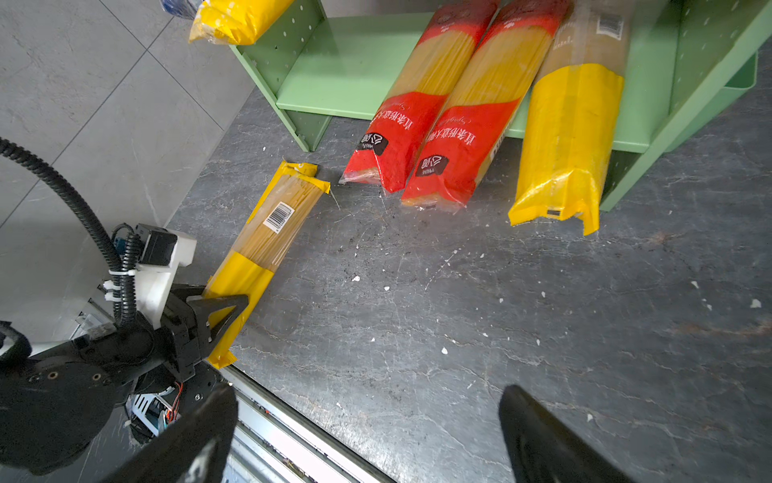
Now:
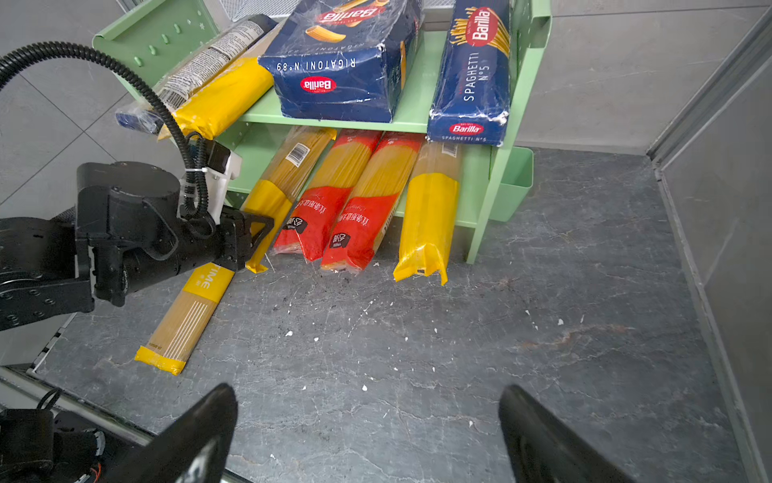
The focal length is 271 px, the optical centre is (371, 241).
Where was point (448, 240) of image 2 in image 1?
[604, 168]
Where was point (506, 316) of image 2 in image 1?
[657, 287]
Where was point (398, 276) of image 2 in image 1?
[514, 218]
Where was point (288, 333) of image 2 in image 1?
[355, 278]
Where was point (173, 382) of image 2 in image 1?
hidden
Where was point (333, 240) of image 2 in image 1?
[423, 165]
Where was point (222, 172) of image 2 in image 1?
moved
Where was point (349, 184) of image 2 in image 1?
[443, 89]
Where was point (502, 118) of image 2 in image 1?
out of view
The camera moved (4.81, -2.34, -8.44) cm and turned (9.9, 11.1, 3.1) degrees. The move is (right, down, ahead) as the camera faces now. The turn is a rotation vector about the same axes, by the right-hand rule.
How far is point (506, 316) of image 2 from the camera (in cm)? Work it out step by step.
Match in image 1: (657, 287)
Lens distortion: small
Corrected for the turn = (657, 287) rotated by (-9.9, -11.1, -3.1) degrees = (574, 313)
Disparity in x = 574 - 506 = 68 px
Pixels from centre = 574 - 371 = 203 px
Depth = (focal length * move right - pixels from centre * move ahead) / disparity = (271 * 4.81 - 203 * (-8.44)) / 68 = (1303.51 - (-1713.32)) / 68 = 3016.83 / 68 = 44.4 cm
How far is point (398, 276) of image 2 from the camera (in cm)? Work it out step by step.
Match in image 1: (514, 218)
Lens distortion: small
Corrected for the turn = (514, 218) rotated by (-9.9, -11.1, -3.1) degrees = (452, 259)
Disparity in x = 452 - 398 = 54 px
Pixels from centre = 452 - 371 = 81 px
Depth = (focal length * move right - pixels from centre * move ahead) / disparity = (271 * 4.81 - 81 * (-8.44)) / 54 = (1303.51 - (-683.64)) / 54 = 1987.15 / 54 = 36.8 cm
